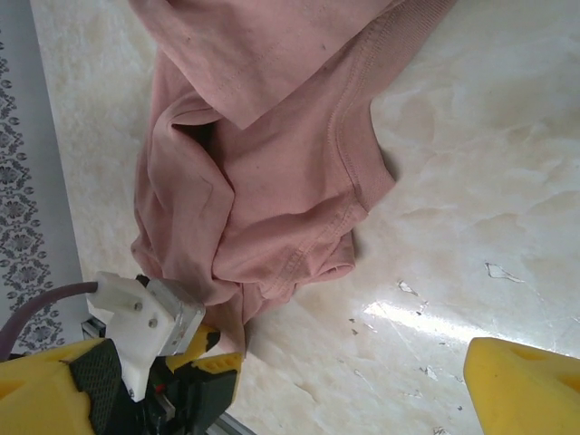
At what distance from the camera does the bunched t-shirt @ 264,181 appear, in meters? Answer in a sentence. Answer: The bunched t-shirt @ 264,181 sits 0.226 meters from the camera.
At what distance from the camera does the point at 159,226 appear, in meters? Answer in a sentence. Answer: The point at 159,226 sits 0.302 meters from the camera.
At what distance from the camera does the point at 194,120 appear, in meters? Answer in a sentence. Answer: The point at 194,120 sits 0.215 meters from the camera.
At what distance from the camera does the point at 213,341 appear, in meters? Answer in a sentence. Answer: The point at 213,341 sits 0.321 meters from the camera.
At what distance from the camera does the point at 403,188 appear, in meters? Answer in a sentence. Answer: The point at 403,188 sits 0.203 meters from the camera.
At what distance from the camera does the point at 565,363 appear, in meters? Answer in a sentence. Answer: The point at 565,363 sits 0.074 meters from the camera.
